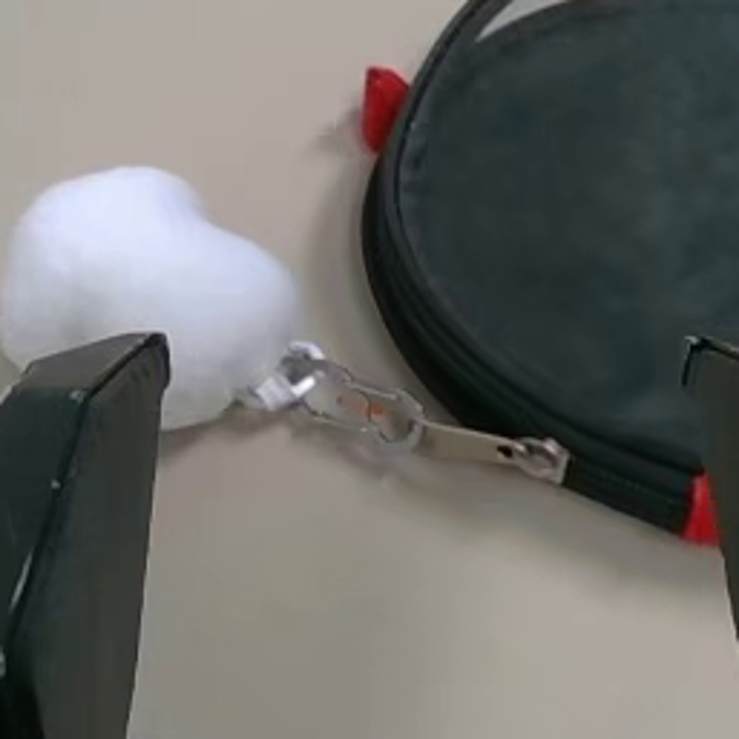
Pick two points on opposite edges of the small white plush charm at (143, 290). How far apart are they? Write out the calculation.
Physical size ≈ 5.4 cm
Opposite edges: (12, 236), (285, 349)
Apparent size = √((285 − 12)² + (349 − 236)²) = 295 px
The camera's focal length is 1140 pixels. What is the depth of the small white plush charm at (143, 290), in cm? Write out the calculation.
Distance = focal length × physical size ÷ apparent size = 1140 × 5.4 ÷ 295 = 20.9 cm
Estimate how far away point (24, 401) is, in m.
0.076
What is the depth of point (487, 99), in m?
0.255
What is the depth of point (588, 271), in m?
0.224
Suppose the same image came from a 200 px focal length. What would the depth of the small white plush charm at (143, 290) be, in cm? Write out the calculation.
Distance = focal length × physical size ÷ apparent size = 200 × 5.4 ÷ 295 = 3.7 cm
